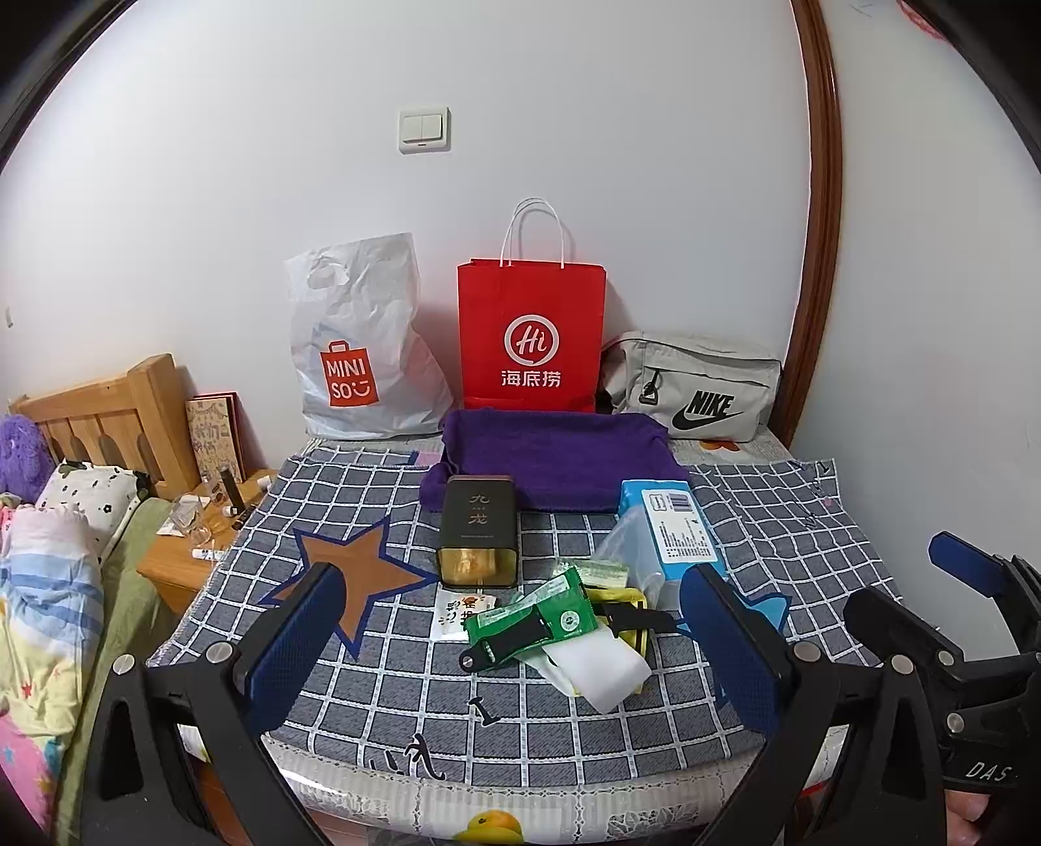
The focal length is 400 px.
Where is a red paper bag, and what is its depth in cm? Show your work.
Position in the image: (529, 318)
Endpoints: (458, 302), (604, 305)
Size in pixels = √((604 − 458)² + (305 − 302)²) = 146 px
Real size ≈ 22.5 cm
Depth = focal length × real size ÷ size in pixels = 400 × 22.5 ÷ 146 = 61.6 cm
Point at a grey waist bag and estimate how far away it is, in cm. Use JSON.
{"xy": [706, 389], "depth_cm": 62.9}
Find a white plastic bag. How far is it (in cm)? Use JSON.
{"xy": [370, 377], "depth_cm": 54.7}
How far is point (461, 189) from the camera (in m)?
0.578
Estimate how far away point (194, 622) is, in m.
0.300
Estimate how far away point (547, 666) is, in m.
0.318
